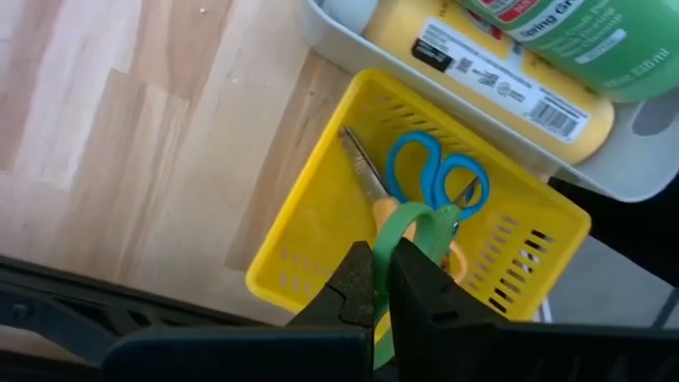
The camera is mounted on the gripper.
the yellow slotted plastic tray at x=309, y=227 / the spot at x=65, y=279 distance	133 mm
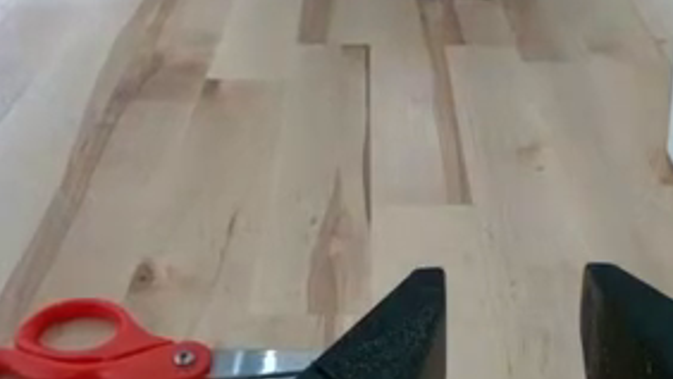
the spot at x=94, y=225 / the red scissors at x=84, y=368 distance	82 mm
